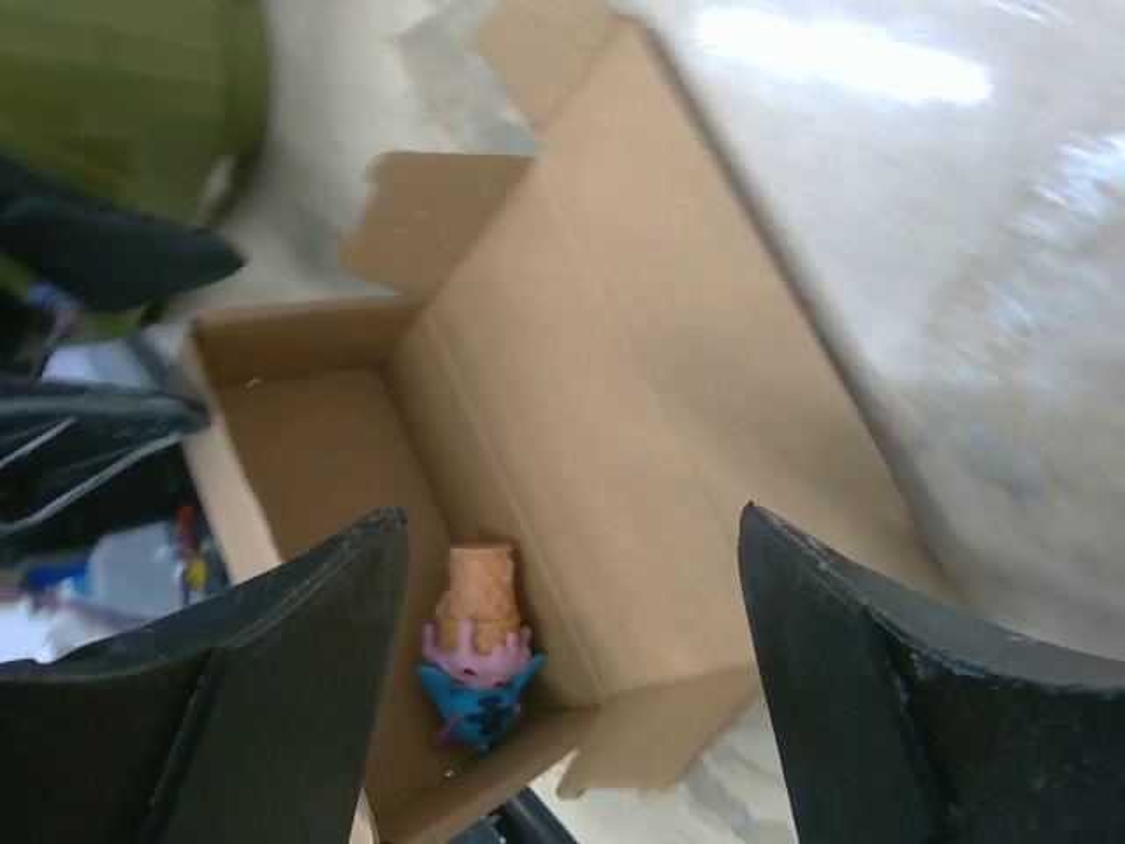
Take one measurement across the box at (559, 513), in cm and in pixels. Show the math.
Actual span ~ 19.2 cm
Edge pixels: (371, 178), (695, 754)
Span in the image = sqrt((695 - 371)**2 + (754 - 178)**2) = 661 px
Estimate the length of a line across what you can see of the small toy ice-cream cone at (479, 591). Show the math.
Actual span ~ 3.9 cm
Edge pixels: (479, 545), (479, 653)
Span in the image = 653 - 545 = 108 px
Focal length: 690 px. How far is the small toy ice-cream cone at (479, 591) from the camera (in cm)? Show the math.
Depth = focal length * actual span / span in the image = 690 * 3.9 / 108 = 24.9 cm
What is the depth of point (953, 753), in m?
0.06
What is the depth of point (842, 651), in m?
0.09
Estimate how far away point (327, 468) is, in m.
0.28
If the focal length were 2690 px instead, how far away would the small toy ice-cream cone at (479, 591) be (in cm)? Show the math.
Depth = focal length * actual span / span in the image = 2690 * 3.9 / 108 = 97.1 cm
